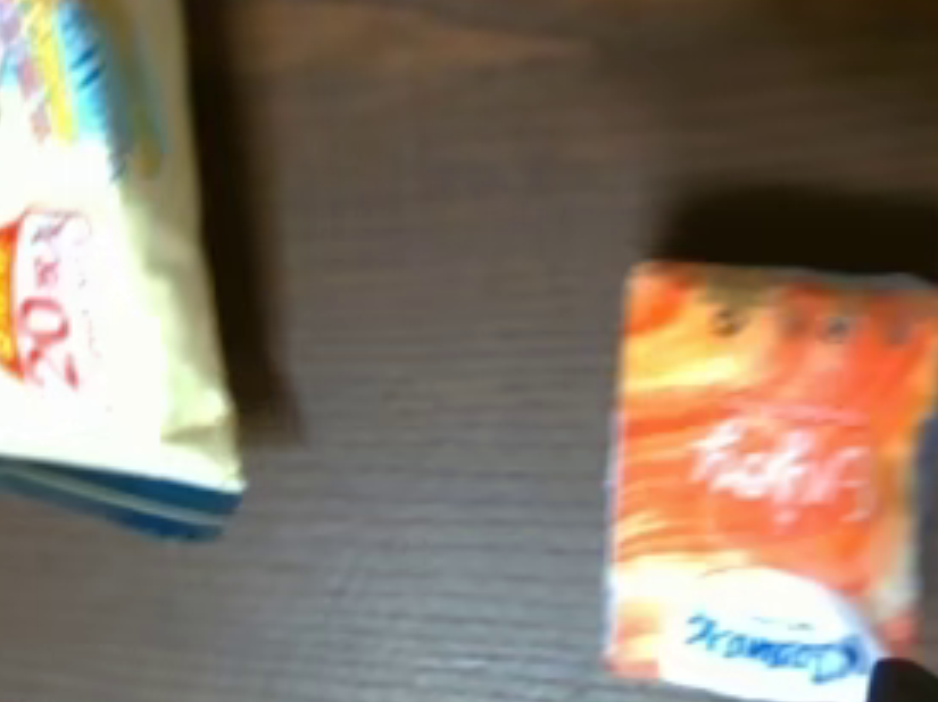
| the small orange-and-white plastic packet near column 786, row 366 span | 3 inches |
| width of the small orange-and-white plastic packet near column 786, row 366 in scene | 2 inches |
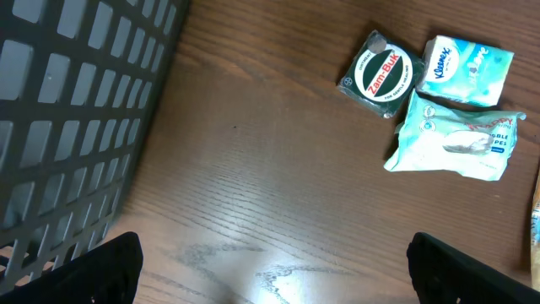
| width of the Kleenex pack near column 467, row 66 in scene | 3 inches |
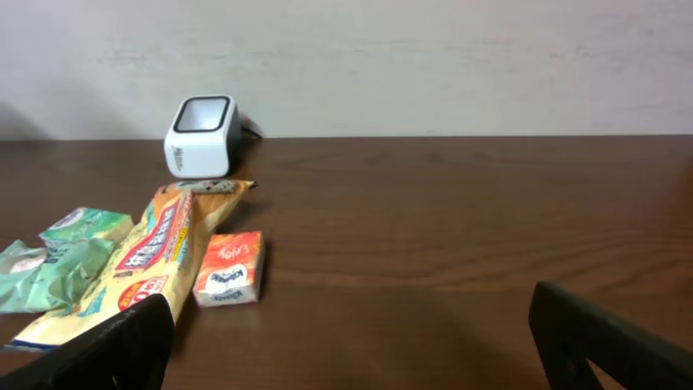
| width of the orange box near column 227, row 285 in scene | 2 inches |
